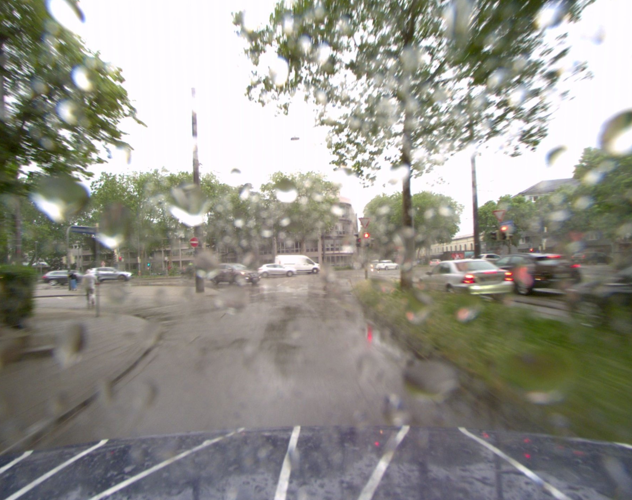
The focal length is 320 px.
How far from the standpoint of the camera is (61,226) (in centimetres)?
7112

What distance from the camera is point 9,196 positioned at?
9614 millimetres

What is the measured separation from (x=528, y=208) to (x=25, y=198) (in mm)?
71478

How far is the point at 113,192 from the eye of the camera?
53.7 metres

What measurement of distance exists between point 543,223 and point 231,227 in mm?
61964

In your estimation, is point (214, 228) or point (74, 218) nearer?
point (214, 228)

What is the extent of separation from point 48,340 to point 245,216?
57.4 m

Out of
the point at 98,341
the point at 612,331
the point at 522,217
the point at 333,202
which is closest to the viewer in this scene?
the point at 612,331

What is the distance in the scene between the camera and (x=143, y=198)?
174 ft

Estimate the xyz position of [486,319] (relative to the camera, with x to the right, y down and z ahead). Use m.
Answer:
(3.35, 1.39, 6.56)

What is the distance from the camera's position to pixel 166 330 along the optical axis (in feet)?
28.3

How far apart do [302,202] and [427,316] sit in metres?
53.7

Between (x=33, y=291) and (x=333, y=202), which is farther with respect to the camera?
(x=333, y=202)

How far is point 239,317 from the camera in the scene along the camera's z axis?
392 inches

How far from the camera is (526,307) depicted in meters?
10.6

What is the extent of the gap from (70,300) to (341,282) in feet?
57.4

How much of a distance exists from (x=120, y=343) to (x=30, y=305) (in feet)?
9.26

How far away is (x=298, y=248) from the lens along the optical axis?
77.7 meters

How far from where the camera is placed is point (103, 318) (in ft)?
37.7

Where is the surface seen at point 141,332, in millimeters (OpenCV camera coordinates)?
(-4700, 2219, 8225)

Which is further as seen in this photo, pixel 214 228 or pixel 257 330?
pixel 214 228

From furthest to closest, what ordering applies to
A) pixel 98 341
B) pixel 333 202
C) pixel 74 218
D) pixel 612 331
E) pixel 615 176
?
pixel 74 218 → pixel 333 202 → pixel 615 176 → pixel 98 341 → pixel 612 331

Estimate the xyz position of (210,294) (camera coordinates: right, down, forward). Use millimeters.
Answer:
(-5880, 2474, 17212)
